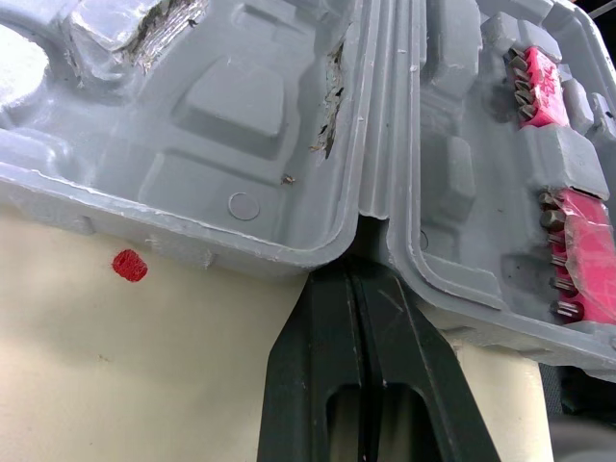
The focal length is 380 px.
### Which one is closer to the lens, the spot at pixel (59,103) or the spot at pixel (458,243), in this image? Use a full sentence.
Between the spot at pixel (59,103) and the spot at pixel (458,243), the lens is nearest to the spot at pixel (59,103).

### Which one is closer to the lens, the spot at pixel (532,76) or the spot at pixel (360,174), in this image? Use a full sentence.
Between the spot at pixel (532,76) and the spot at pixel (360,174), the lens is nearest to the spot at pixel (360,174).

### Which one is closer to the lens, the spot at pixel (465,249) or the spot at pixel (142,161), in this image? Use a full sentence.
Between the spot at pixel (465,249) and the spot at pixel (142,161), the lens is nearest to the spot at pixel (142,161).

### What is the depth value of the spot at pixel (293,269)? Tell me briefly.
The depth of the spot at pixel (293,269) is 0.080 meters.

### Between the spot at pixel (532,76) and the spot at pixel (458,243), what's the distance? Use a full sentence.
Measured point to point, the spot at pixel (532,76) and the spot at pixel (458,243) are 0.088 meters apart.

